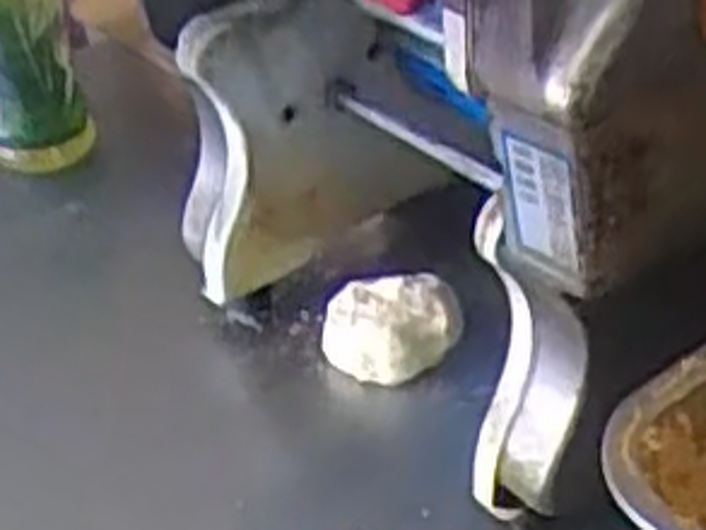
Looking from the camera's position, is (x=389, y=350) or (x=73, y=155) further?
(x=73, y=155)

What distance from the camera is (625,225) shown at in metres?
0.555

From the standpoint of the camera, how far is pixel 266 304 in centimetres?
81.9

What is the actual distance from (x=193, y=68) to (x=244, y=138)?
4.6cm

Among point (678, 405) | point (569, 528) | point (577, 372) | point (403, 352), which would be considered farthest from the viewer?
point (403, 352)

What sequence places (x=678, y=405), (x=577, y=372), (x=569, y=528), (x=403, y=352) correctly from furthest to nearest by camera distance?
(x=403, y=352), (x=569, y=528), (x=577, y=372), (x=678, y=405)

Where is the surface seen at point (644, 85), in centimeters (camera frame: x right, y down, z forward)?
(10.6, -6.5, 53.4)

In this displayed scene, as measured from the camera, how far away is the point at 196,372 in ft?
2.738

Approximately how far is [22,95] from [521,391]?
1.363 ft

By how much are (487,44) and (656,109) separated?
67 millimetres

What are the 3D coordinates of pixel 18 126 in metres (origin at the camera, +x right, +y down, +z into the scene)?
(-0.206, -0.085, 0.914)

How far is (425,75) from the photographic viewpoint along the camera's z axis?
28.68 inches

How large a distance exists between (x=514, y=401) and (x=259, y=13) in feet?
0.751

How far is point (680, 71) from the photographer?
530 millimetres

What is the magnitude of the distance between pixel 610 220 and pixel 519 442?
136mm

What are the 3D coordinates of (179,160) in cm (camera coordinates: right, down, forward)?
(-11.9, -7.2, 101.7)

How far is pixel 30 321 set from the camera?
936mm

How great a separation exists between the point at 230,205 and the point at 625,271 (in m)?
0.258

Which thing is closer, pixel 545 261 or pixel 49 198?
pixel 545 261

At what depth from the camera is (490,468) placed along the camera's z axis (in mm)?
633

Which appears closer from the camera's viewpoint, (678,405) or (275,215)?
(678,405)

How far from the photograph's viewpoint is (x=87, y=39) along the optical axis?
1.075 metres

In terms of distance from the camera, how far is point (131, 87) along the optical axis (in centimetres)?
103.1
